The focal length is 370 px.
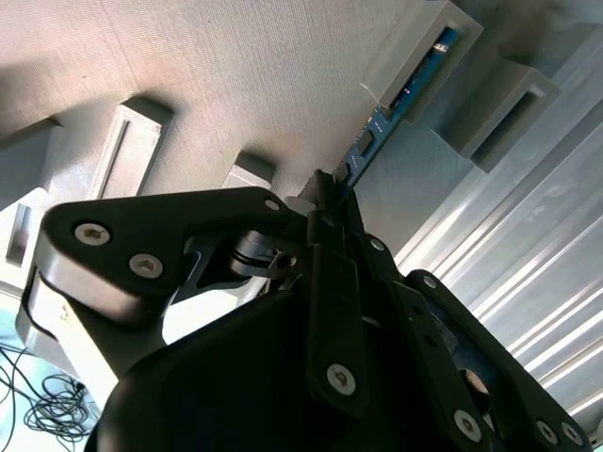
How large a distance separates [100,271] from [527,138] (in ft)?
0.551

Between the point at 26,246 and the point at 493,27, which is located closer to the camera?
the point at 493,27

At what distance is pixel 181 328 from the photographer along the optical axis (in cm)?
22.1

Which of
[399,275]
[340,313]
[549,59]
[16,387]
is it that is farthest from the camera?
[16,387]

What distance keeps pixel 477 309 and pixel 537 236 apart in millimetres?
52

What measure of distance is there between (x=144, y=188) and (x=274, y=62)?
79 millimetres

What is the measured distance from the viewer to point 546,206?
0.176m

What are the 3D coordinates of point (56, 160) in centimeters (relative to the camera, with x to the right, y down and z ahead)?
(-10.6, -2.7, 16.0)

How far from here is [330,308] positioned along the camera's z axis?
83 millimetres

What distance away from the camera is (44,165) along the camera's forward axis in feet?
0.522

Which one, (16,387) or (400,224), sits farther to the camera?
(16,387)

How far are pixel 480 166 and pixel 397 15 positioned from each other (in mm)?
61

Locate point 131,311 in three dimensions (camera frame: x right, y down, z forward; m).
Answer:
(-0.032, 0.017, 0.071)

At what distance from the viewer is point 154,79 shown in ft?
0.465

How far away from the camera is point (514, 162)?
0.165m

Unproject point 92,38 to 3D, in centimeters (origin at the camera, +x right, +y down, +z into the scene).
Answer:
(-7.6, -6.7, 13.4)

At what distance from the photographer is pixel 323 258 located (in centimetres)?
9.8

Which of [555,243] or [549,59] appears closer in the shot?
[549,59]

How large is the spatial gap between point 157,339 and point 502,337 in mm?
215

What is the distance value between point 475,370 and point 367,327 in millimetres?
35

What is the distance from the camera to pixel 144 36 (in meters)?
0.134

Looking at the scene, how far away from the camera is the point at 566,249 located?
18.9 centimetres

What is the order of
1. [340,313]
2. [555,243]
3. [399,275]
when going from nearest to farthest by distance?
[340,313] < [399,275] < [555,243]
